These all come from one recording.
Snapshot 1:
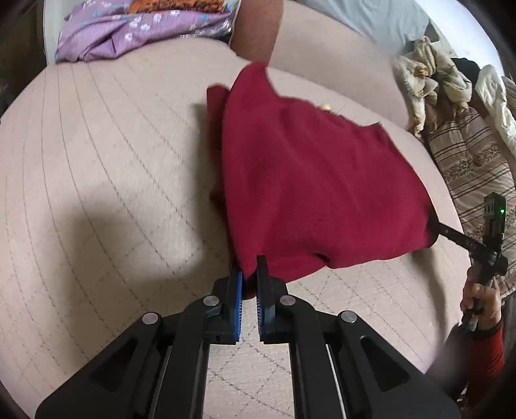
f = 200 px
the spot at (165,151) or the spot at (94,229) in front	spot at (94,229)
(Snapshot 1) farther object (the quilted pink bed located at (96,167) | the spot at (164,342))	quilted pink bed located at (96,167)
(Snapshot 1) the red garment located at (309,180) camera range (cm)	16
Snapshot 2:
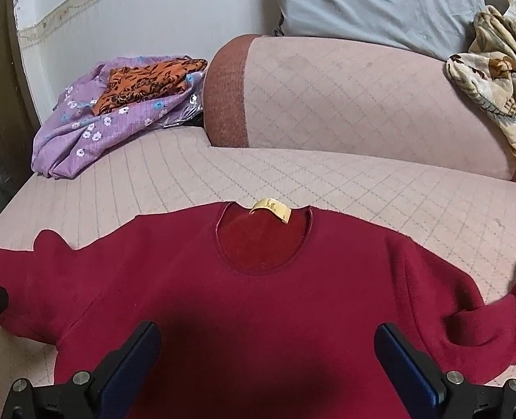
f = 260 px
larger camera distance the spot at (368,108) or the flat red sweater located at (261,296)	spot at (368,108)
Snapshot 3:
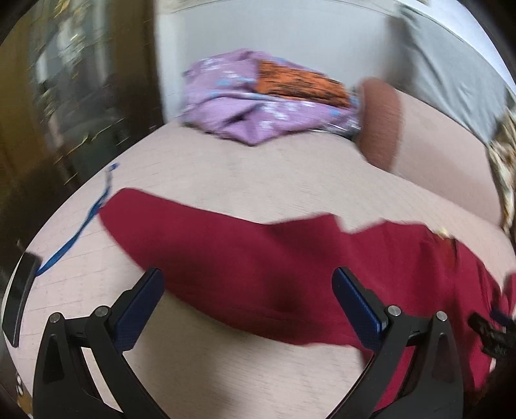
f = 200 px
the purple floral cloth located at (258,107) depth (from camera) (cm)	38
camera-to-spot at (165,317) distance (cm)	16
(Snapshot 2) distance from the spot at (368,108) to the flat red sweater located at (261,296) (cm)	37
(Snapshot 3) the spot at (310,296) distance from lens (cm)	16
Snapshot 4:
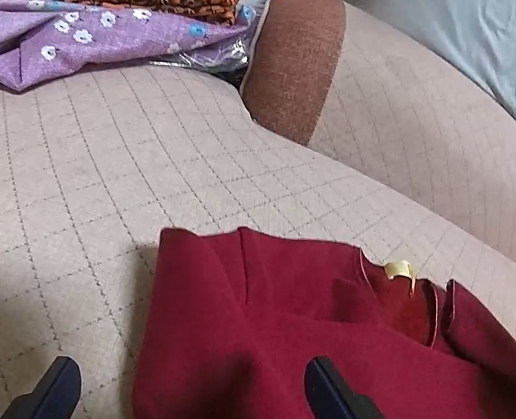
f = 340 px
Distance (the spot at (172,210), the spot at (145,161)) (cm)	6
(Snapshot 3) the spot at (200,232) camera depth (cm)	21
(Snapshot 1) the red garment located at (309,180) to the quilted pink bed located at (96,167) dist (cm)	19
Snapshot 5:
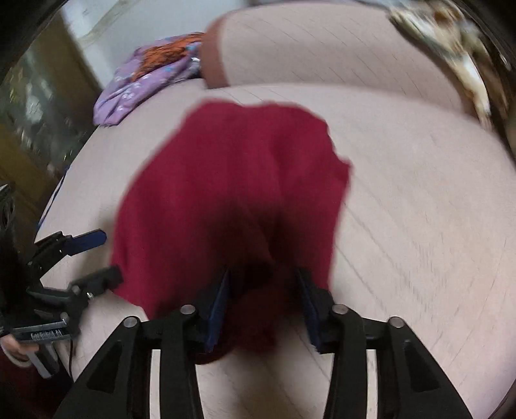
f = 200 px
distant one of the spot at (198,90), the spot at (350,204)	spot at (198,90)
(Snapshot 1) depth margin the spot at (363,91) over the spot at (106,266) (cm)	33
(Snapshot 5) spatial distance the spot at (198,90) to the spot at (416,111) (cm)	51
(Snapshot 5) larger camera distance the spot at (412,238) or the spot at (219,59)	spot at (219,59)
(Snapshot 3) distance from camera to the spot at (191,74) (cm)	58
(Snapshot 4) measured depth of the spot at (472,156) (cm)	45
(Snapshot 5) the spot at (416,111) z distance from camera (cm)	23
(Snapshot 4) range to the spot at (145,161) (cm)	27
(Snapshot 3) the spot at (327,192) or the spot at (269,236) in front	spot at (269,236)
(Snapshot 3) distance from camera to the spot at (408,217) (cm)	27
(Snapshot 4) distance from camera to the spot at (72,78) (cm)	32
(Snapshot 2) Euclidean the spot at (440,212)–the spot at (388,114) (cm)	20
